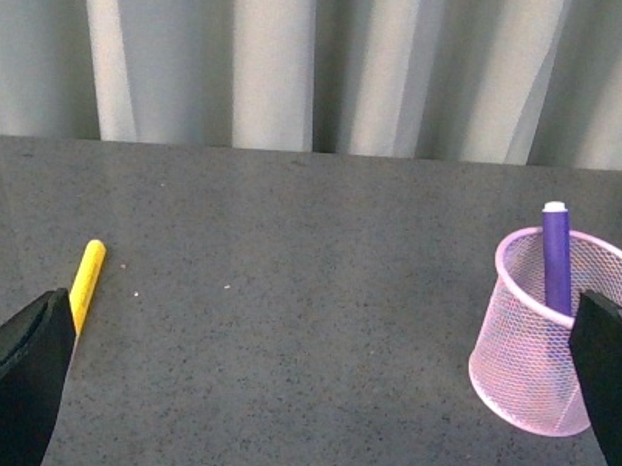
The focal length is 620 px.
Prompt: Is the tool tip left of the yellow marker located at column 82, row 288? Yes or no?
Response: no

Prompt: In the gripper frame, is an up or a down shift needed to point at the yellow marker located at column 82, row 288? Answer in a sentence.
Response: In the gripper's own frame, pointing straight at the yellow marker located at column 82, row 288 requires the gripper to move down.

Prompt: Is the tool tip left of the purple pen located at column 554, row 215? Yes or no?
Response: yes

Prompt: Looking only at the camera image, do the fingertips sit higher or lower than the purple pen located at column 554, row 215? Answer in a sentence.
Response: The fingertips are lower in the camera image.

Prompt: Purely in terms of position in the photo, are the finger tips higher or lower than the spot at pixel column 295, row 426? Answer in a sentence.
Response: In the photo, the finger tips appear higher than the spot at pixel column 295, row 426.

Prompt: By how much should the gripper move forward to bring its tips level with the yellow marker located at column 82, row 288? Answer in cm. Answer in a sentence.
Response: To be level with the yellow marker located at column 82, row 288, the gripper must still advance 27.5 centimeters.

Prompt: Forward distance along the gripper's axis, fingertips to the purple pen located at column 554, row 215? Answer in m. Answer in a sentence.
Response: Projected onto the approach axis, the distance from the fingertips to the purple pen located at column 554, row 215 comes to 0.233 meters.

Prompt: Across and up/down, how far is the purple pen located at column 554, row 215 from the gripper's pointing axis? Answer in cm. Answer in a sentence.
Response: The sideways and vertical offset from the gripper's axis to the purple pen located at column 554, row 215 is 16.9 centimeters to the right and 13.1 centimeters down.

